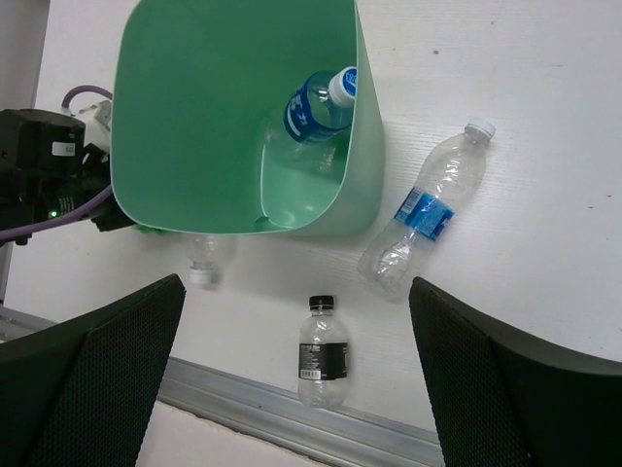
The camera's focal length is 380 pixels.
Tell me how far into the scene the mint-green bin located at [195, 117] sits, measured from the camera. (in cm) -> The mint-green bin located at [195, 117] sits about 40.5 centimeters away.
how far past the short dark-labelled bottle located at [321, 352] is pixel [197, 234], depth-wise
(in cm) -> Roughly 12.4 centimeters.
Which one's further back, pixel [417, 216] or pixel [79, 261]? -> The more distant is pixel [79, 261].
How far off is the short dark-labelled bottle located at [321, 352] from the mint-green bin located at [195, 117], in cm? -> About 30.5 centimeters apart.
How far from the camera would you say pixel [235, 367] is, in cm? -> I'd estimate 55.7 centimeters.
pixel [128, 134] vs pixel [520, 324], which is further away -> Pixel [520, 324] is deeper.
